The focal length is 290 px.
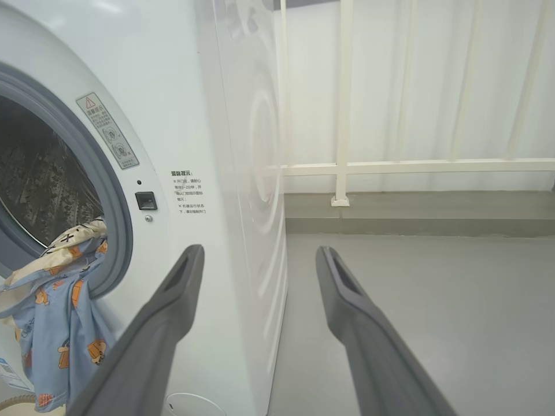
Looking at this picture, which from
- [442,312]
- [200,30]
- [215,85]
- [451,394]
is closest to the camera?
[200,30]

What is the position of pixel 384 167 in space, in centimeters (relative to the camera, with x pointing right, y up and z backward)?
(42.0, 15.8, -118.2)

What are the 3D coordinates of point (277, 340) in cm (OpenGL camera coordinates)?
(0.1, -31.3, -65.1)

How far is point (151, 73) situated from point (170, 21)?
0.043 meters

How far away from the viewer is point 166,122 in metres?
0.257

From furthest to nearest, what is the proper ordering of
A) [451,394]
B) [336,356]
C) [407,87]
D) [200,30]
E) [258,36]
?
[407,87]
[336,356]
[451,394]
[258,36]
[200,30]

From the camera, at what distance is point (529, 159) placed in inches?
43.85

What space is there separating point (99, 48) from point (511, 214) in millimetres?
1313

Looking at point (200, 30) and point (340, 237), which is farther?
point (340, 237)

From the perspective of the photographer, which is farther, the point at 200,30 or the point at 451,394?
the point at 451,394

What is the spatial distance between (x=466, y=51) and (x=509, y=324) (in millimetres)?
873

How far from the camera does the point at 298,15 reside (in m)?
1.043

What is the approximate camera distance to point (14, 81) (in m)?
0.276

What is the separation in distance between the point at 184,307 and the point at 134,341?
18mm

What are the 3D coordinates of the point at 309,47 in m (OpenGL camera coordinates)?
(0.112, 0.578, -1.074)

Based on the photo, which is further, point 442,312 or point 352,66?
point 352,66

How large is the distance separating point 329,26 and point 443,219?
2.611 ft

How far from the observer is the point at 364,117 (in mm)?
1150

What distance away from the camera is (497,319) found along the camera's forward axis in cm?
71.2

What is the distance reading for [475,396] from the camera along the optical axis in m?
0.535

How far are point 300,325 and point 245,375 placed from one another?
0.370 meters

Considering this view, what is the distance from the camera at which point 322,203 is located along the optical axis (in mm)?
1288

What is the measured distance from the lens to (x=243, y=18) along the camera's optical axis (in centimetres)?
33.5
